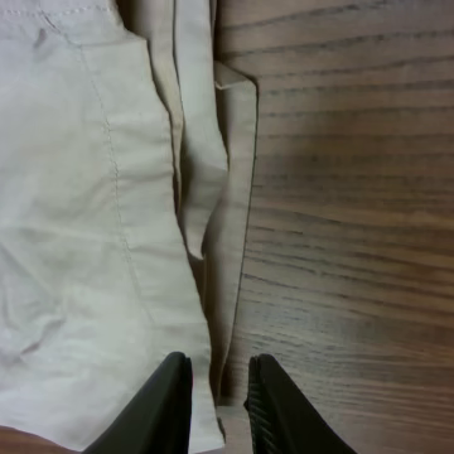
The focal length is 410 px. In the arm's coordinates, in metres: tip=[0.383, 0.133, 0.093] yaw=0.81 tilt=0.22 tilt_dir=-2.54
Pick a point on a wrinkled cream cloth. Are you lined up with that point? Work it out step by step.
Wrinkled cream cloth: at (15, 269)
Going straight down, the gripper lands at: (267, 221)
Gap right in the picture ~ -0.143 m
Gap up in the picture ~ -0.043 m
Picture right, in the arm's axes = (cos(yaw), sin(yaw)) = (cos(0.81), sin(0.81)) = (0.689, 0.724)
Picture up, in the arm's axes = (-sin(yaw), cos(yaw)) = (-0.724, 0.689)
Move = gap right * picture right + gap up * picture up = -0.143 * (0.689, 0.724) + (-0.043) * (-0.724, 0.689) = (-0.067, -0.133) m
Target = tip + move = (0.383, 0.133) + (-0.067, -0.133) = (0.316, 0.000) m
Distance to move = sqrt((-0.067)**2 + (-0.133)**2) = 0.149 m
Lined up (within 0.02 m)? 0.149 >= 0.02, so no
